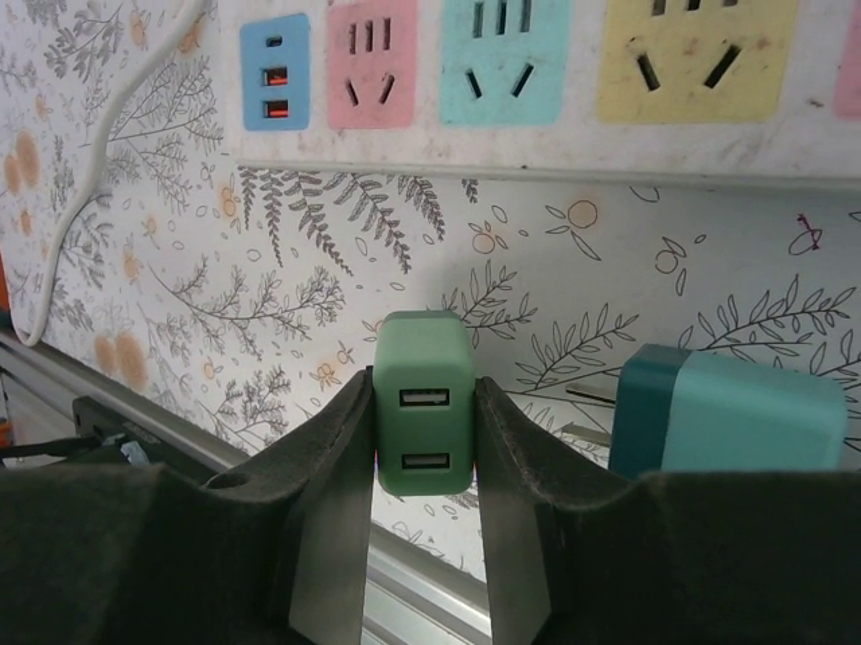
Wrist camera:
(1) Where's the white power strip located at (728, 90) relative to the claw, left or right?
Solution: right
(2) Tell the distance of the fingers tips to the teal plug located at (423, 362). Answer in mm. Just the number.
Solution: 23
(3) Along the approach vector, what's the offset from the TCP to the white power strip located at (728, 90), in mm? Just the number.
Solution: 15
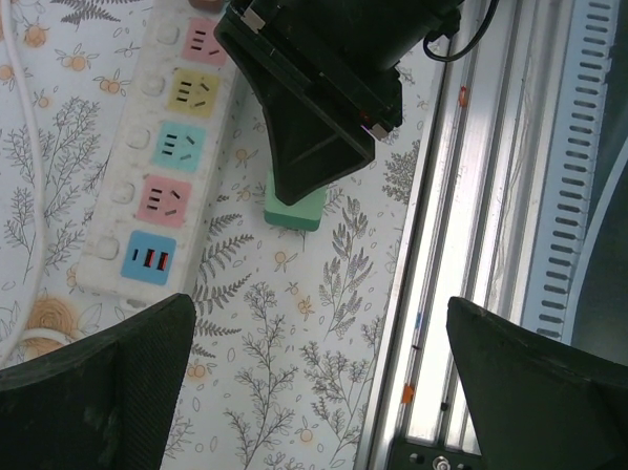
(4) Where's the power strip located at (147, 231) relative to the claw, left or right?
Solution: left
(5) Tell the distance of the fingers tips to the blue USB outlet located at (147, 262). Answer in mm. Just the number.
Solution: 187
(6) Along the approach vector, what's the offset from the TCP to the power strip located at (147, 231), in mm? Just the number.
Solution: 117
